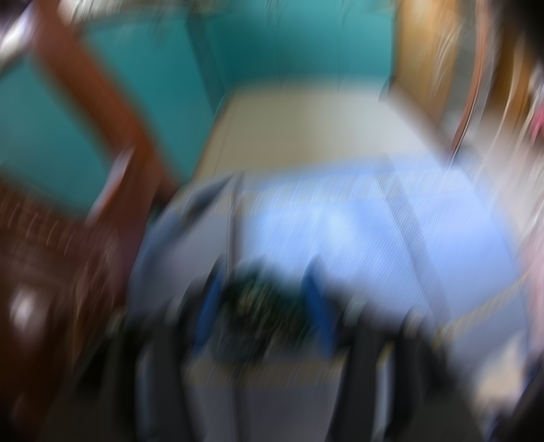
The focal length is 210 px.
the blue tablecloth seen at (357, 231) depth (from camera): 170 millimetres
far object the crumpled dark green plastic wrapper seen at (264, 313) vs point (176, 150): point (176, 150)
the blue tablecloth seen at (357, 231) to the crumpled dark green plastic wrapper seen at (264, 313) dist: 111 millimetres
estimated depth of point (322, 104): 1143 millimetres
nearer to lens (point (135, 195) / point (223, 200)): point (135, 195)
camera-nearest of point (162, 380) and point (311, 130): point (162, 380)
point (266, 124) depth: 1073 millimetres
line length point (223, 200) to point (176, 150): 624 millimetres
